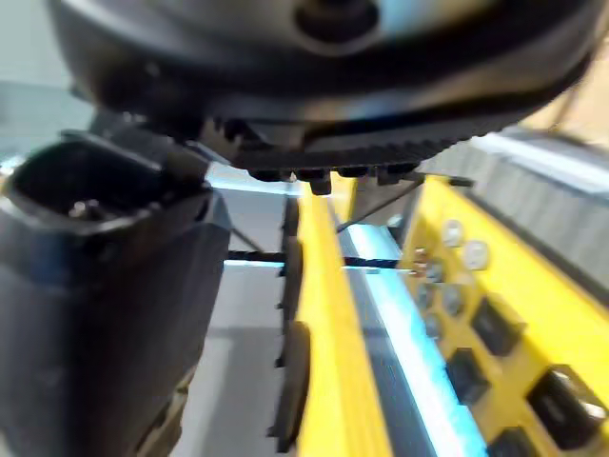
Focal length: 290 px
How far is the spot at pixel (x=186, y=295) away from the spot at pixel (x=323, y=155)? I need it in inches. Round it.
Looks like 2 inches.
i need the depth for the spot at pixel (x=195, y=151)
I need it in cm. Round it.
7 centimeters.
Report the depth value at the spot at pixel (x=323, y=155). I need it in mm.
Around 66 millimeters.
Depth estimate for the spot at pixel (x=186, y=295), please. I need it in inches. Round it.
Roughly 3 inches.
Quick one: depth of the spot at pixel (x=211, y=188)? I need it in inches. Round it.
Close to 3 inches.
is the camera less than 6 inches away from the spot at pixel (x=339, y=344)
no
